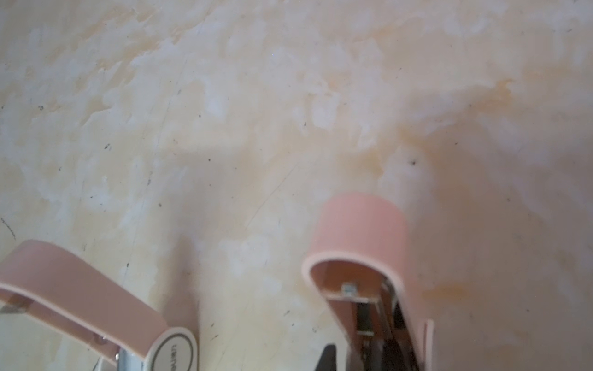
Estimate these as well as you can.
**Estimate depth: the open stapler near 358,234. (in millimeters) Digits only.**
61

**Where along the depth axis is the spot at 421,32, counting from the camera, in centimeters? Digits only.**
12.8

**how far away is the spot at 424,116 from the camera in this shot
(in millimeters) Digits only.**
122

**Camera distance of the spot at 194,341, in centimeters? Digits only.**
15.4

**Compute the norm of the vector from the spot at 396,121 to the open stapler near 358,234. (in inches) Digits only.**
3.2

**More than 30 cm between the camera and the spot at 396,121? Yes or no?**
No

